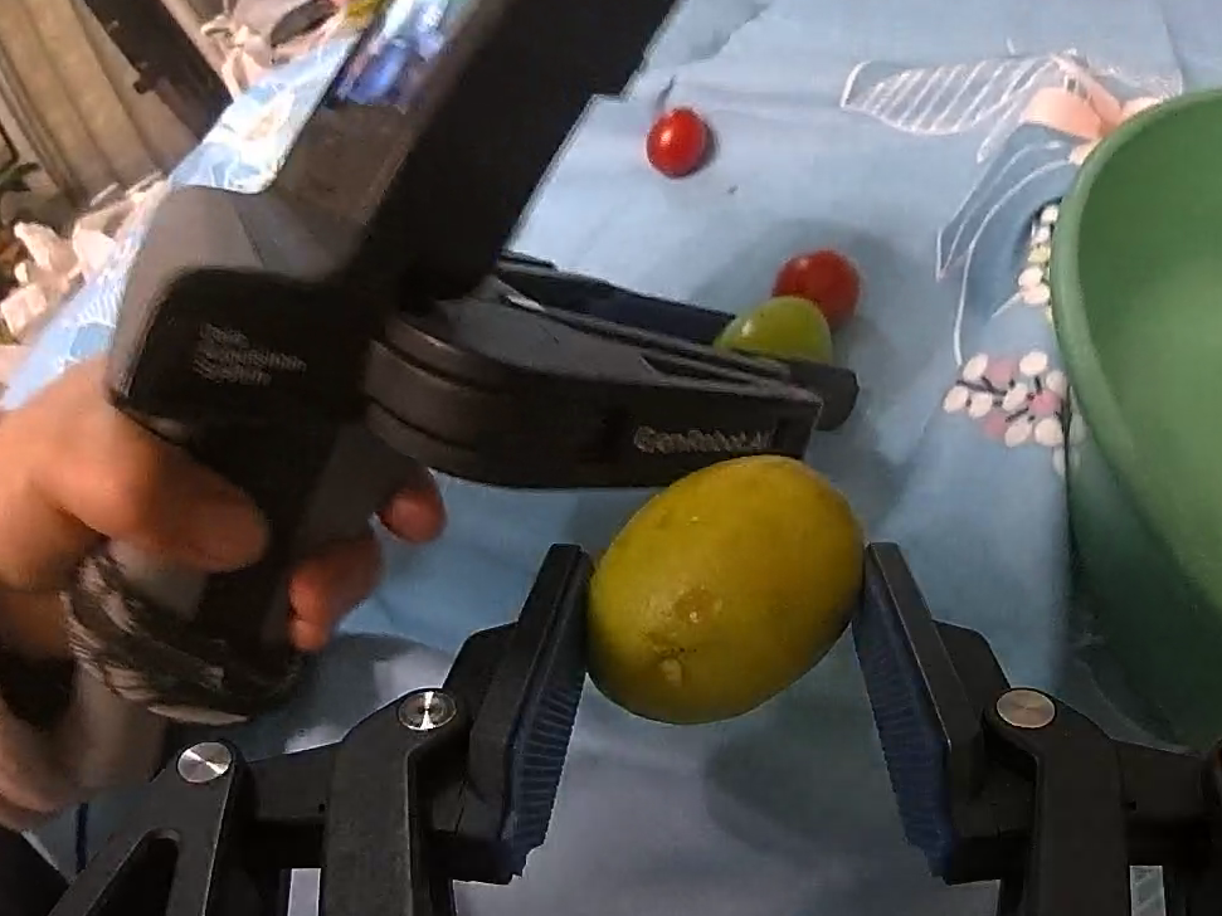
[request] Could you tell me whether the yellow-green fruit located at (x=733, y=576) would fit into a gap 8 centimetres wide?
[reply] Yes
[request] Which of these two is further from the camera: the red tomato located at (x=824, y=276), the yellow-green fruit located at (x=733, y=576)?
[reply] red tomato
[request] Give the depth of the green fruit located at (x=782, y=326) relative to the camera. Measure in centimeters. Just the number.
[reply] 21.8
